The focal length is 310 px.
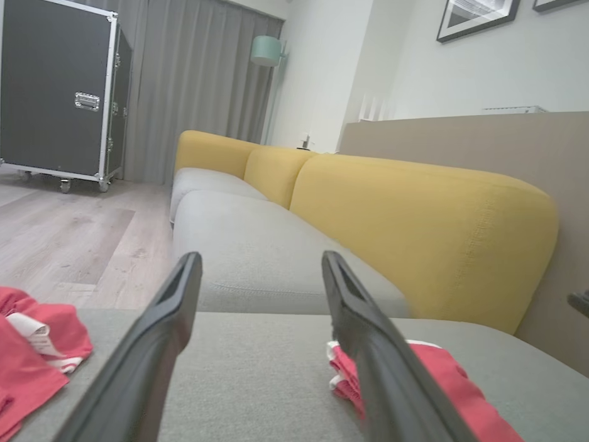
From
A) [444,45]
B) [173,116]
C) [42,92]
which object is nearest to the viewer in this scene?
[444,45]

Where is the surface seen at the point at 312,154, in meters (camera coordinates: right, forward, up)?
(0.098, 1.757, 0.365)

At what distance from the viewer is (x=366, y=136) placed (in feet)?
5.785

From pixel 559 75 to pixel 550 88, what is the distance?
0.048 m

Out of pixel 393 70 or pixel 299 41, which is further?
pixel 299 41

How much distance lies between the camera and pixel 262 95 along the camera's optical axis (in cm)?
356.0

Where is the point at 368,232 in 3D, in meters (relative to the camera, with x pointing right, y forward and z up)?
(0.246, 1.074, -0.040)

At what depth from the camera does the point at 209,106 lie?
132.44 inches

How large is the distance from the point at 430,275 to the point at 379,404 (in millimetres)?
832

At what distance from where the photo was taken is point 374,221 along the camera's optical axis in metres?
1.055

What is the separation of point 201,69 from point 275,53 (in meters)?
0.833

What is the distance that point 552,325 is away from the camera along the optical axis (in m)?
0.825

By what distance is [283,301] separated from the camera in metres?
0.651

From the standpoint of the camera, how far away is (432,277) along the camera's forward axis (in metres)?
0.817

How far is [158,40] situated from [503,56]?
9.877ft

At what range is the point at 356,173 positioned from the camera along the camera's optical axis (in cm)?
123.1

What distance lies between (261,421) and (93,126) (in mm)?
2470

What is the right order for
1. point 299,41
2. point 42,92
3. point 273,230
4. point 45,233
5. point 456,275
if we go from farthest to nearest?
point 299,41 → point 42,92 → point 45,233 → point 273,230 → point 456,275

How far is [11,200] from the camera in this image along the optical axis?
1.671 m

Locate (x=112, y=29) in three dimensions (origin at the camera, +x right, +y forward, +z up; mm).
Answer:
(-1227, 1989, 1308)

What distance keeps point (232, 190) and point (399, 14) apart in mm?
1441

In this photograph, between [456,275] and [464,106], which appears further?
[464,106]

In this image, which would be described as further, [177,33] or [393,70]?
[177,33]
